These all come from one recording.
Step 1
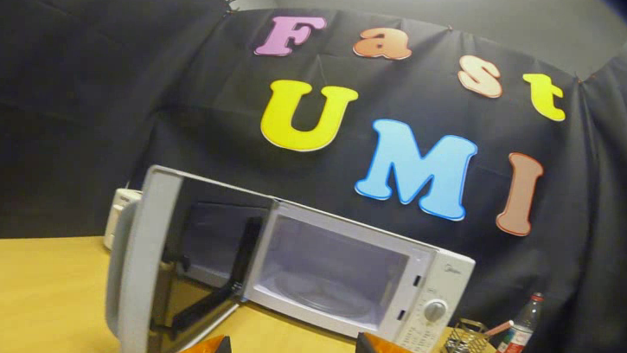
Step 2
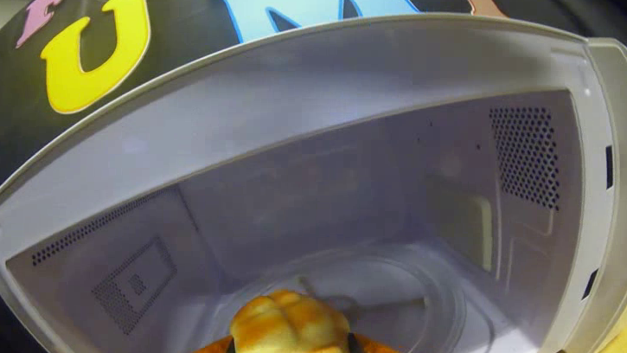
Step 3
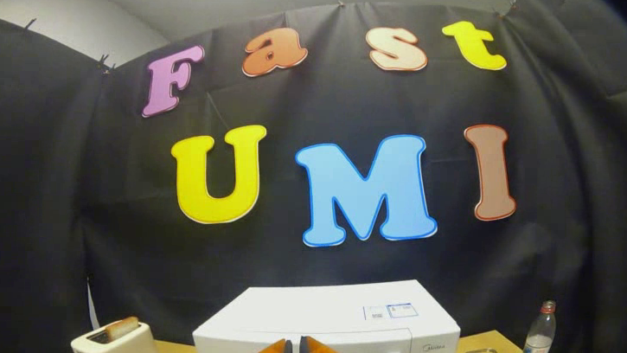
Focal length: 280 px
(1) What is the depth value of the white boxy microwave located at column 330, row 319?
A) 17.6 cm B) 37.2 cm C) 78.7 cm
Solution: B
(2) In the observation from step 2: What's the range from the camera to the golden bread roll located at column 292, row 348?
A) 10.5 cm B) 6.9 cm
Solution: A
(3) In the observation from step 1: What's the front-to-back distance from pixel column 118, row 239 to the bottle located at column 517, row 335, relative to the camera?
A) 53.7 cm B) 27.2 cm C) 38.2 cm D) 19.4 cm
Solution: D
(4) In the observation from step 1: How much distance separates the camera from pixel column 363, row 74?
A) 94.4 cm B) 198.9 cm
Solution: A
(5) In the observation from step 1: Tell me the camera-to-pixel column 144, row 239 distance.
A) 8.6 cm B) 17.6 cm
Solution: B
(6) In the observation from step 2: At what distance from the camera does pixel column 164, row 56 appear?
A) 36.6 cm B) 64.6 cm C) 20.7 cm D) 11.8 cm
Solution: A
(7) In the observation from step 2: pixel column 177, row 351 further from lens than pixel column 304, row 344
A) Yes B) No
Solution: A
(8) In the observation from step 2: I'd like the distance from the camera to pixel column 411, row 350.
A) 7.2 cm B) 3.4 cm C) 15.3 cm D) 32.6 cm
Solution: C
